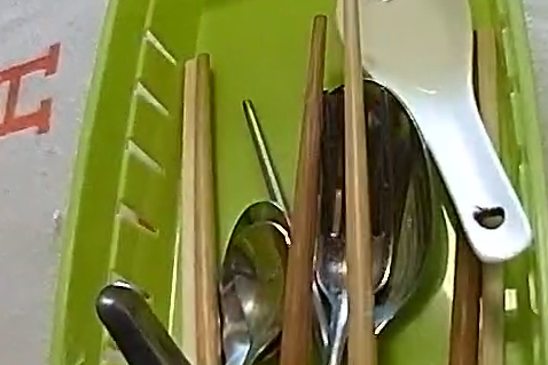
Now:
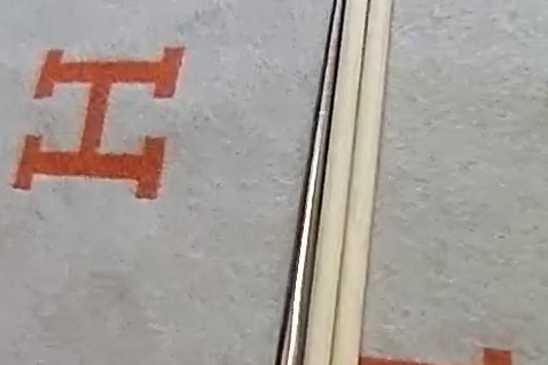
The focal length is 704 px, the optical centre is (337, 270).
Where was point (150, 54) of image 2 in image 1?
out of view
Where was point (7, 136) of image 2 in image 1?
out of view
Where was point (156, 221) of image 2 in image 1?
out of view
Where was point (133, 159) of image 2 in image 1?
out of view
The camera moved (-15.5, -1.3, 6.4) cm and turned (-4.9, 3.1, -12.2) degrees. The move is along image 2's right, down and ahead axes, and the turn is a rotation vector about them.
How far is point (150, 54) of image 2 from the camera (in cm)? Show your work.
Same point in image 1: out of view, so can't triangulate
Estimated depth ≈ 18.4 cm
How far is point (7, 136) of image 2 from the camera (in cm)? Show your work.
Same point in image 1: out of view, so can't triangulate
Estimated depth ≈ 18.6 cm
